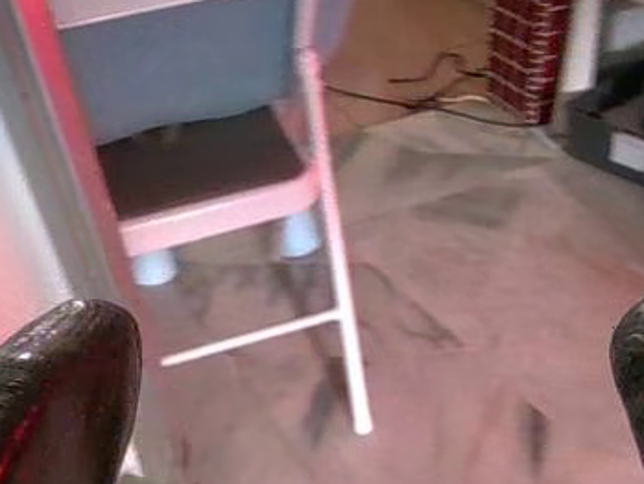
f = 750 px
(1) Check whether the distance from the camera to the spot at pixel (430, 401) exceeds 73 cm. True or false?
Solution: True
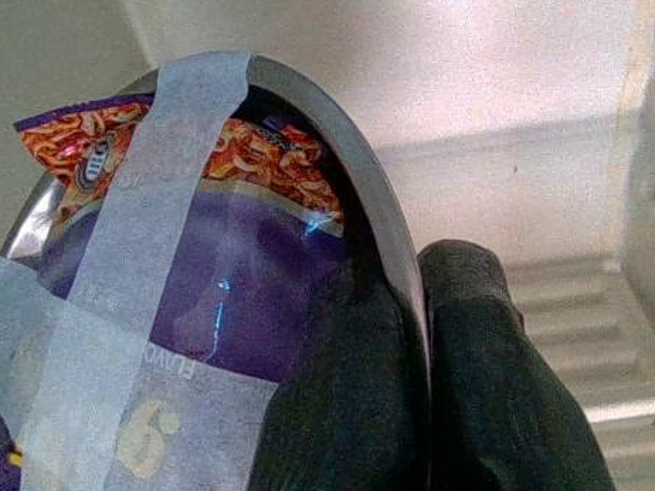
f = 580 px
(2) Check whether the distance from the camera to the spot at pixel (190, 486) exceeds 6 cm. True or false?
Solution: True
